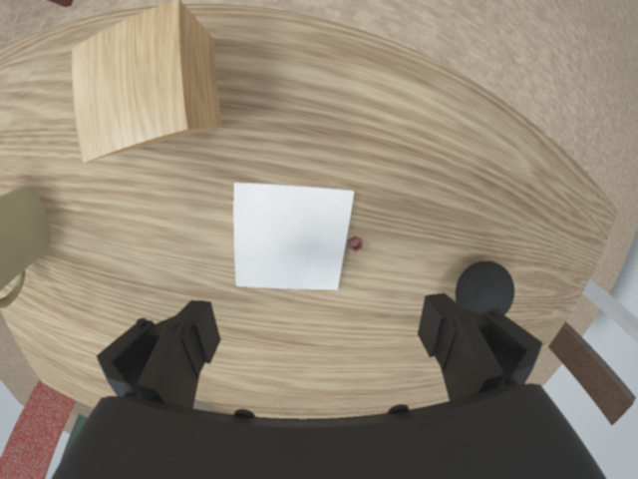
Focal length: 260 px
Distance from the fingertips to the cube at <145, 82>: 12.7 cm.
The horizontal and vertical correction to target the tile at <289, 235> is 1.8 cm to the left and 1.5 cm up.
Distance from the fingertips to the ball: 14.7 cm.
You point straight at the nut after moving 3.0 cm to the right and 0.3 cm up.
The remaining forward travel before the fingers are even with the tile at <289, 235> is 7.7 cm.
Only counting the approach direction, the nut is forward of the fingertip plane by 8.6 cm.
